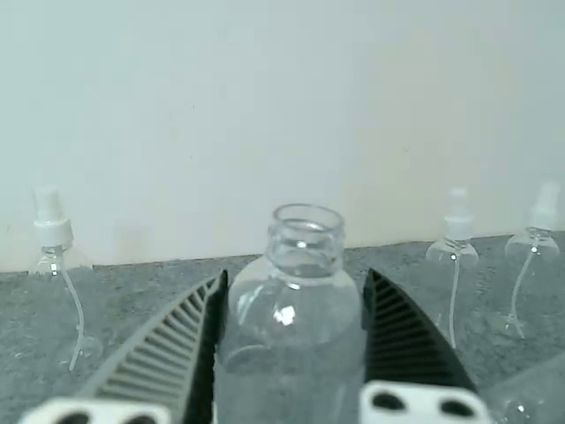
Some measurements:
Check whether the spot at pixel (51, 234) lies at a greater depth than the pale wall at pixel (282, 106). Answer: No
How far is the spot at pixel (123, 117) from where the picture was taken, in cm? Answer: 37.6
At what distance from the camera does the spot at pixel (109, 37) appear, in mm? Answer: 342
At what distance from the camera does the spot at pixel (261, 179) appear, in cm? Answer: 43.4
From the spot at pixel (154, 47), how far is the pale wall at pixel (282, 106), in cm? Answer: 12.8
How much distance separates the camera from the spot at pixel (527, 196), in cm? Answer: 50.5
